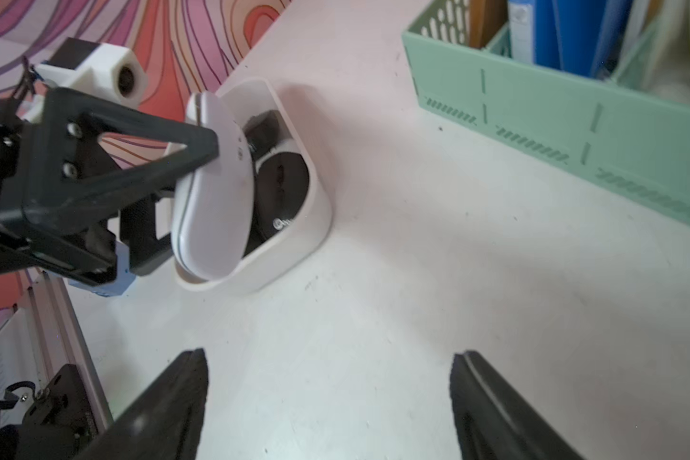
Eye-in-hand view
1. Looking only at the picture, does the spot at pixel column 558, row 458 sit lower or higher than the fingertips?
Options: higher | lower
lower
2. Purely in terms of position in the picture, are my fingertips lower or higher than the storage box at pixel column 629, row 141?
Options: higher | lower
lower
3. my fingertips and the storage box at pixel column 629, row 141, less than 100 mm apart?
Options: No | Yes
No
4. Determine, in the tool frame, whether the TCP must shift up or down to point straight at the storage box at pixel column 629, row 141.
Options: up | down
up
